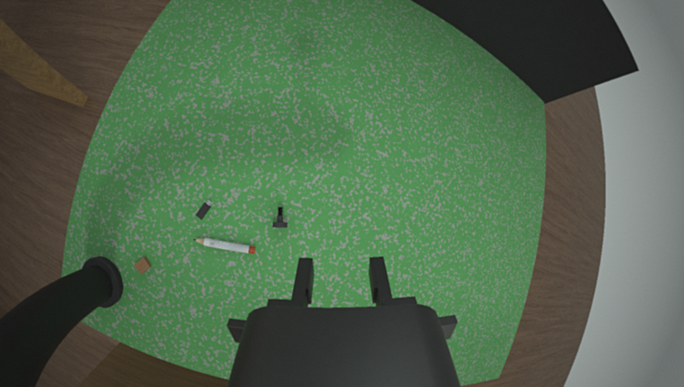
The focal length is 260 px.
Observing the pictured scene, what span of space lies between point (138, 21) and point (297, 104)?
151.8 centimetres

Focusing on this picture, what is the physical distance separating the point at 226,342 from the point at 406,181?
0.45 metres

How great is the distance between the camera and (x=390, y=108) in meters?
0.51

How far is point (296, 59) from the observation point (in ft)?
1.48

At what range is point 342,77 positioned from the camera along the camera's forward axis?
0.48 metres

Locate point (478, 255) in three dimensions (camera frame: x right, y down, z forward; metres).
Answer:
(0.321, 0.145, 0.553)

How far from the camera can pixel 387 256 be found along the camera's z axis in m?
0.48

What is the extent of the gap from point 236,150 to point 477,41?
717 millimetres

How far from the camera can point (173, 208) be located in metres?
0.37

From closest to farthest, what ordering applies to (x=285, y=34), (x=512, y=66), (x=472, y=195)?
(x=285, y=34) → (x=472, y=195) → (x=512, y=66)

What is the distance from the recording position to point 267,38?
0.44 metres

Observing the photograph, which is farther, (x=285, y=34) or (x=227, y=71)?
(x=285, y=34)

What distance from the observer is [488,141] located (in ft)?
1.94

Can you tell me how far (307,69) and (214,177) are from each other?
259 millimetres

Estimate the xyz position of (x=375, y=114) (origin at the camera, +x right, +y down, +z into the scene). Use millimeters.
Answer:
(65, -152, 493)

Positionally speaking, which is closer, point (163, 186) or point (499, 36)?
point (163, 186)

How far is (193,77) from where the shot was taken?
39.0cm
